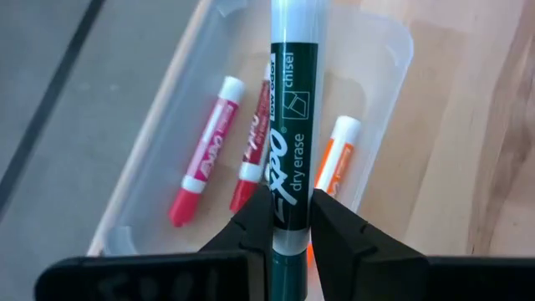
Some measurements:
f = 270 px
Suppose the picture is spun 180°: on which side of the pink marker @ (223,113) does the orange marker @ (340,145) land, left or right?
left

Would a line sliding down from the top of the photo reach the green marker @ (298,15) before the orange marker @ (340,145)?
yes

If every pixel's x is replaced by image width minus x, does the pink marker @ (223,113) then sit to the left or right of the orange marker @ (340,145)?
right

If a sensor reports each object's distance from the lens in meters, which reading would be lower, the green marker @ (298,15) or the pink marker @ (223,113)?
the green marker

